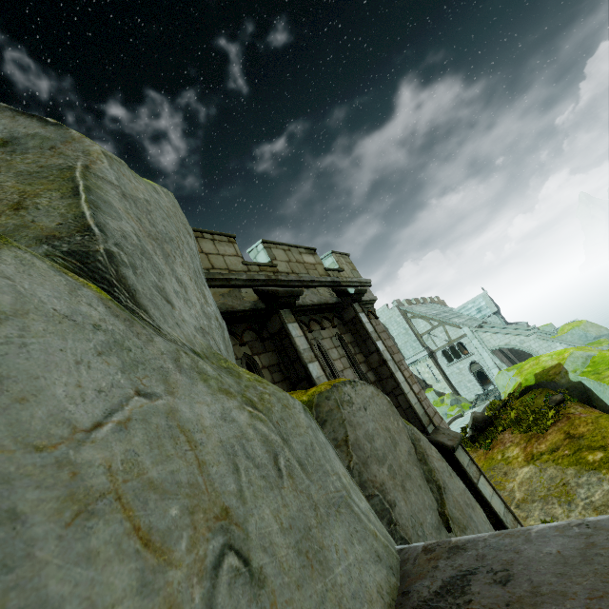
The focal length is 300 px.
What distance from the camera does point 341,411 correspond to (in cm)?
401

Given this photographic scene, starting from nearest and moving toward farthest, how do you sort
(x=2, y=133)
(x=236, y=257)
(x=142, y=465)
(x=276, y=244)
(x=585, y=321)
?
(x=142, y=465) → (x=2, y=133) → (x=236, y=257) → (x=276, y=244) → (x=585, y=321)

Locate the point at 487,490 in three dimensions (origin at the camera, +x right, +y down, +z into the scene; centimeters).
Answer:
(423, 430, 704)

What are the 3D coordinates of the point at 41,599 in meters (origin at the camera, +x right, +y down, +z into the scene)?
(-0.55, 0.62, 0.64)

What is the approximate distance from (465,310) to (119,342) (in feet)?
162

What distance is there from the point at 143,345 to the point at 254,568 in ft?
3.32

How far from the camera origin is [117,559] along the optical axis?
0.80 metres

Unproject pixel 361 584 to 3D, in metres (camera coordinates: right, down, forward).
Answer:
(0.28, 1.38, 1.50)

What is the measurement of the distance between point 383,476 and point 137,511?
3547 mm

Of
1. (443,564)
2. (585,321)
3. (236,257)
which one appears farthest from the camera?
(585,321)

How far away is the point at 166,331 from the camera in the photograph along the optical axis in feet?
5.79

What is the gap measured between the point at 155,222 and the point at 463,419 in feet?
96.8

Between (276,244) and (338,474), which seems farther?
(276,244)

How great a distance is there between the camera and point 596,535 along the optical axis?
4.48ft

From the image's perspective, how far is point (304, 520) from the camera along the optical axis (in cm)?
147

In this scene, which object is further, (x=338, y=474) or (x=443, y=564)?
(x=338, y=474)

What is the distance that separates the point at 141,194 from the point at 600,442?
15032 millimetres

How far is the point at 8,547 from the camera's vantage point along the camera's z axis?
0.66 meters

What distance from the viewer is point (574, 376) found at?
1415 cm

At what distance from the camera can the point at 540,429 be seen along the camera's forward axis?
12.7 meters

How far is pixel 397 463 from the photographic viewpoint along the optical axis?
407 centimetres

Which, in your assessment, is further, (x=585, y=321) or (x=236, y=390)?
(x=585, y=321)

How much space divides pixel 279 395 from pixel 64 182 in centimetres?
207
